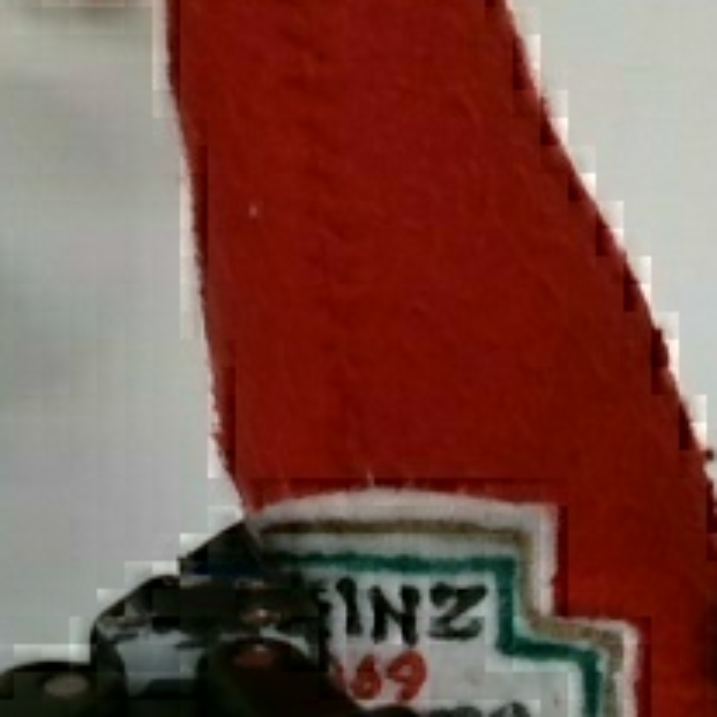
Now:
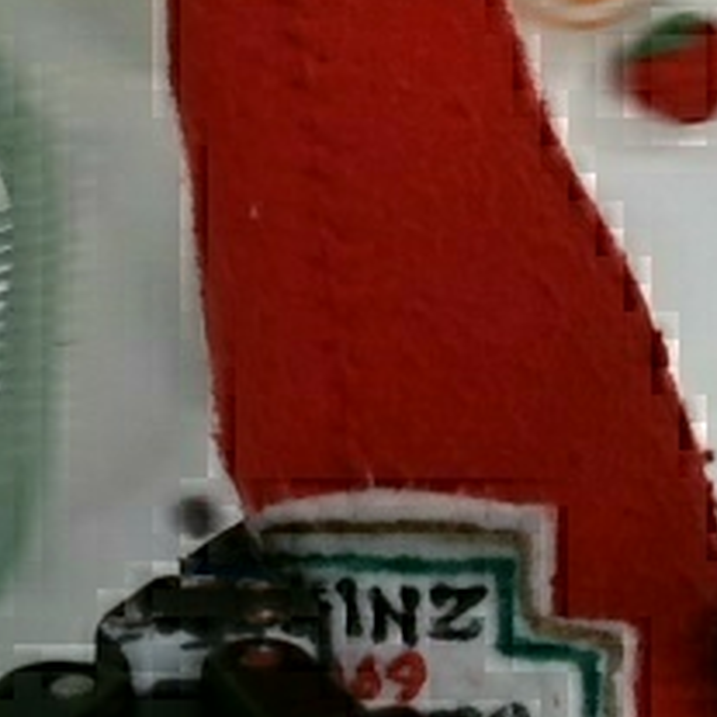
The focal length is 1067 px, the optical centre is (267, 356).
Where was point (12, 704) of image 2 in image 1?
on the gripper
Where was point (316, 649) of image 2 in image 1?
on the gripper
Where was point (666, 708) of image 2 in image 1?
moved
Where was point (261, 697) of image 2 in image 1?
on the gripper
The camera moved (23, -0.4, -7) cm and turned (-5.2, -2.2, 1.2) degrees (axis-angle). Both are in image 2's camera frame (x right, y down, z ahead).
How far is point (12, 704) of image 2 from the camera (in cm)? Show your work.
Same point in image 1: it moves with the camera, so can't triangulate
Depth by eye ~ 9.8 cm
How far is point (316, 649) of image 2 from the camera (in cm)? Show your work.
Same point in image 1: it moves with the camera, so can't triangulate
Depth by eye ~ 11.4 cm
